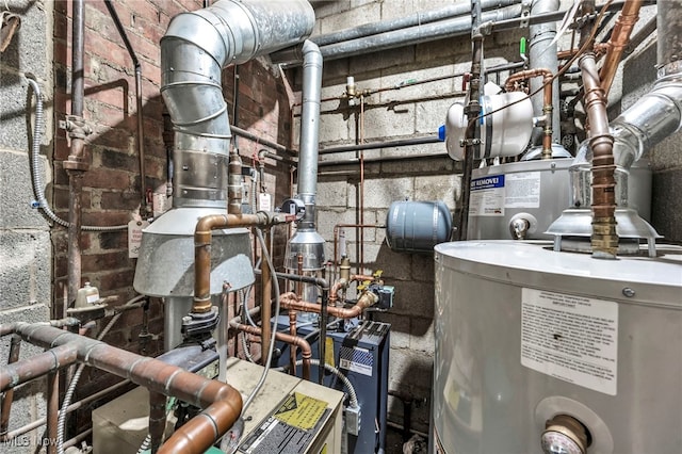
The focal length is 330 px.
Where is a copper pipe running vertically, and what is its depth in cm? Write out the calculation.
Position in the image: (265, 302)
Endpoints: (265, 230), (266, 367)
Size in the image = √((266 - 265)² + (367 - 230)²) = 137 px
Real size ≈ 54.7 cm
Depth = focal length · real size / size in the image = 330 · 54.7 / 137 = 131.8 cm
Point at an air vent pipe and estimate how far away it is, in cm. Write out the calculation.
Position in the image: (308, 166)
Endpoints: (308, 286), (312, 43)
Size in the image = √((312 - 308)² + (286 - 43)²) = 243 px
Real size ≈ 133.0 cm
Depth = focal length · real size / size in the image = 330 · 133.0 / 243 = 180.6 cm
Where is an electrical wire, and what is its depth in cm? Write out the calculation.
Position in the image: (274, 330)
Endpoints: (242, 416), (261, 232)
Size in the image = √((261 - 242)² + (416 - 232)²) = 185 px
Real size ≈ 63.9 cm
Depth = focal length · real size / size in the image = 330 · 63.9 / 185 = 114.0 cm
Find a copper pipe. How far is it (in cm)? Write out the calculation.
Position in the image: (599, 163)
Endpoints: (588, 52), (607, 257)
Size in the image = √((607 - 588)² + (257 - 52)²) = 206 px
Real size ≈ 47.4 cm
Depth = focal length · real size / size in the image = 330 · 47.4 / 206 = 75.9 cm
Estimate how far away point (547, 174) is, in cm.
116.0
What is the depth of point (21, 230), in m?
1.04
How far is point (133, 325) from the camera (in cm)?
132.4
